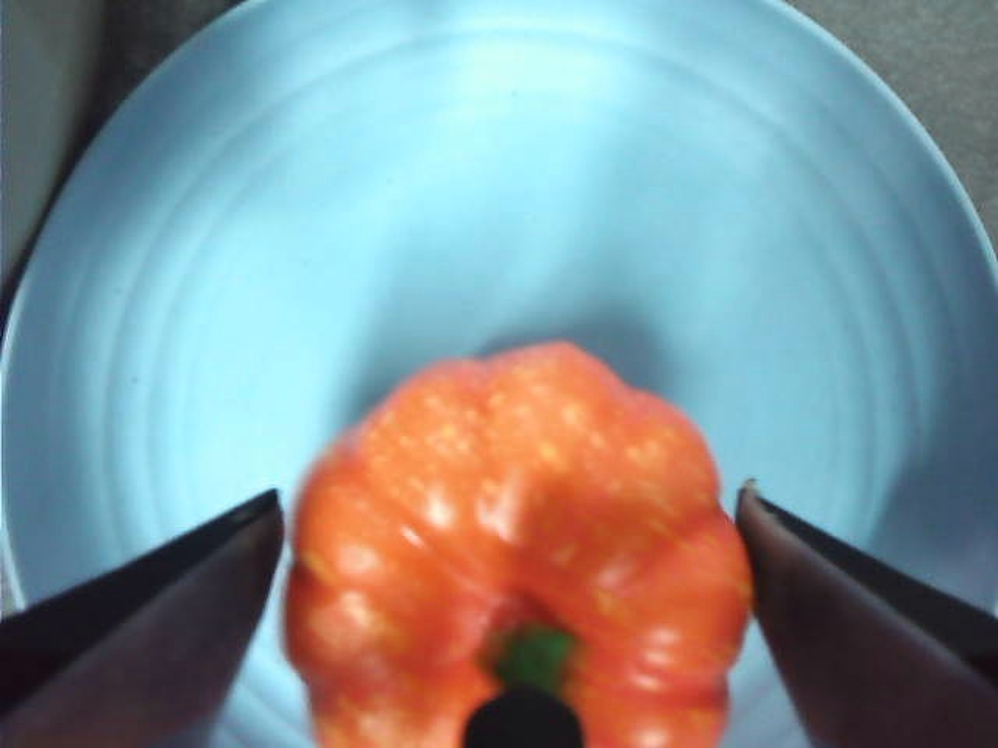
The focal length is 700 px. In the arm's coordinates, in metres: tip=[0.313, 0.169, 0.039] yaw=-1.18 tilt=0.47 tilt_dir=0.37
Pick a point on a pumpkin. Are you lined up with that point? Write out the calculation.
Pumpkin: pixel (524, 468)
Spot straight below the gripper: (510, 507)
Error right in the picture ≈ 0.002 m
Error up in the picture ≈ 0.009 m
Picture right, in the arm's axes = (cos(yaw), sin(yaw)) = (cos(-1.18), sin(-1.18)) = (0.381, -0.925)
Picture up, in the arm's axes = (-sin(yaw), cos(yaw)) = (0.925, 0.381)
Move = error right · picture right + error up · picture up = 0.002 · (0.381, -0.925) + 0.009 · (0.925, 0.381) = (0.009, 0.002) m
Goal = tip + move = (0.313, 0.169) + (0.009, 0.002) = (0.322, 0.171) m
Length of the move = √(0.009² + 0.002²) = 0.009 m
Lined up (within 0.02 m)? 0.009 < 0.02, so yes
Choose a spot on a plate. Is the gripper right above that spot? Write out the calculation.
Plate: pixel (467, 189)
Spot straight below the gripper: (510, 507)
Error right in the picture ≈ -0.011 m
Error up in the picture ≈ 0.071 m
Picture right, in the arm's axes = (cos(yaw), sin(yaw)) = (cos(-1.18), sin(-1.18)) = (0.381, -0.925)
Picture up, in the arm's axes = (-sin(yaw), cos(yaw)) = (0.925, 0.381)
Move = error right · picture right + error up · picture up = -0.011 · (0.381, -0.925) + 0.071 · (0.925, 0.381) = (0.061, 0.037) m
Goal = tip + move = (0.313, 0.169) + (0.061, 0.037) = (0.374, 0.206) m
Length of the move = √(0.061² + 0.037²) = 0.071 m
Lined up (within 0.02 m)? 0.071 ≥ 0.02, so no
